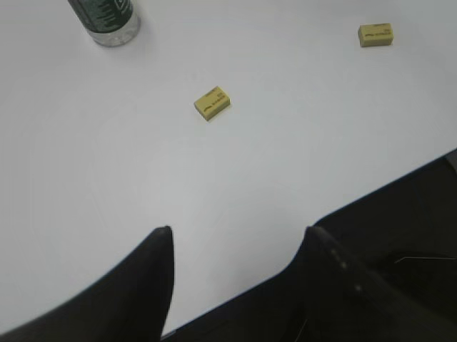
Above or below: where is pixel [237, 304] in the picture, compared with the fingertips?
Below.
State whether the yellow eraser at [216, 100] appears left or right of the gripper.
Left.
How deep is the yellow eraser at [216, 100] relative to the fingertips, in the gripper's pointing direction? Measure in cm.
25.6 cm.
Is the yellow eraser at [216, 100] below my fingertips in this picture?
No.
